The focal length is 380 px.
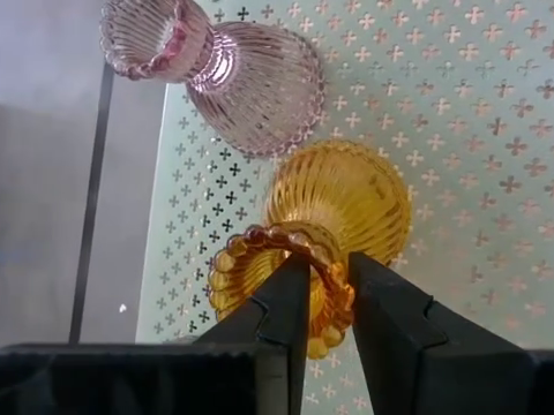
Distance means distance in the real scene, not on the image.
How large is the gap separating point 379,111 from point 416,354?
134mm

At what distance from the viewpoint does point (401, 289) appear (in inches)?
3.05

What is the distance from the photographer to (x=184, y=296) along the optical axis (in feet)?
0.72

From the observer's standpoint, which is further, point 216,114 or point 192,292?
point 192,292

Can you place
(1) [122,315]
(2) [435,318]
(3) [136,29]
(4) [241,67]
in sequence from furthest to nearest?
(1) [122,315]
(4) [241,67]
(3) [136,29]
(2) [435,318]

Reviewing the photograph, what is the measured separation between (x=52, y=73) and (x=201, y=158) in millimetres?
2135

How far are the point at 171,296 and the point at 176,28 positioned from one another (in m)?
0.15

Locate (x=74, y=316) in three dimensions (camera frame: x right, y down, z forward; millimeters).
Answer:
(-980, 529, 1845)

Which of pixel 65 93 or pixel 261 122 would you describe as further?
pixel 65 93

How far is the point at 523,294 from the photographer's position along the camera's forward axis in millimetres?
143

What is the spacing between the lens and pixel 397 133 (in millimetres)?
167

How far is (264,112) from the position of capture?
0.17 metres

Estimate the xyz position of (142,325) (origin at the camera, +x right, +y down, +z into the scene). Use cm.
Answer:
(-8.3, 7.3, 23.5)

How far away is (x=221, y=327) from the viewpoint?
0.07 metres

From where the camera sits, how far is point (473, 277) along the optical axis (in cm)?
15.1

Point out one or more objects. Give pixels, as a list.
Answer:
- amber bell-shaped holder (344, 202)

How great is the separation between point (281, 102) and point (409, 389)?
139 mm

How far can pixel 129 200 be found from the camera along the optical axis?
168.3 centimetres
